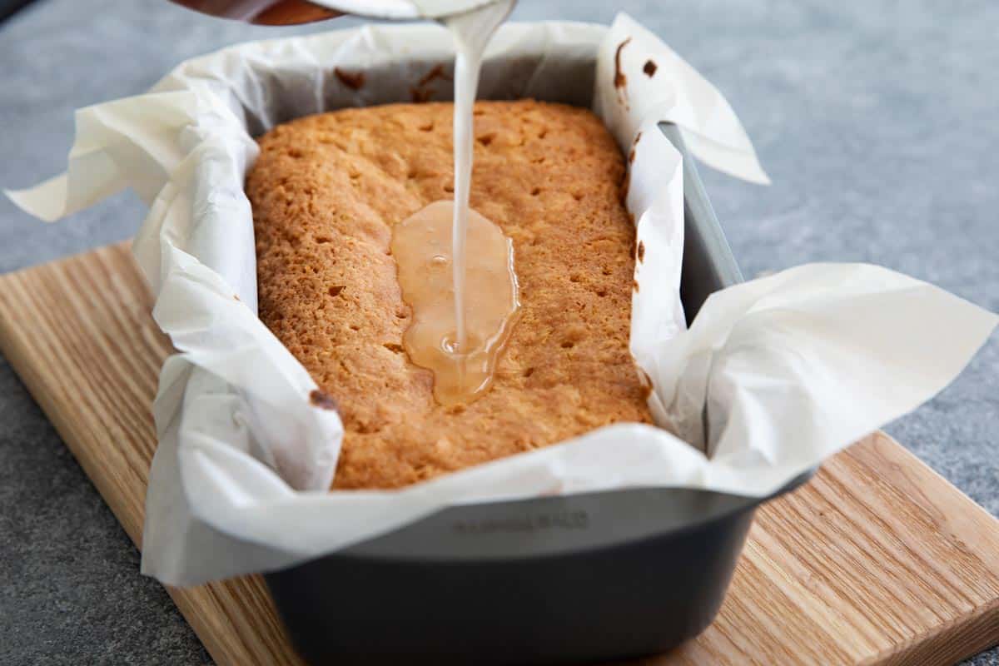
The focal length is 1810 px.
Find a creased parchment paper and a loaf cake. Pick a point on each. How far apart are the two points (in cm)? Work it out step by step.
Creased parchment paper: at (289, 449), depth ≈ 45.4 cm
Loaf cake: at (365, 306), depth ≈ 50.9 cm
Gap in the image plane ≈ 3.9 cm
Depth gap = 50.9 − 45.4 = 5.5 cm
Total distance = √(gap in the image plane² + depth gap²) = √(3.9² + 5.5²) = 6.7 cm
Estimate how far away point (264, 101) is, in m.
0.606
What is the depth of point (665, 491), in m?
0.422
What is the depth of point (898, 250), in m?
0.672
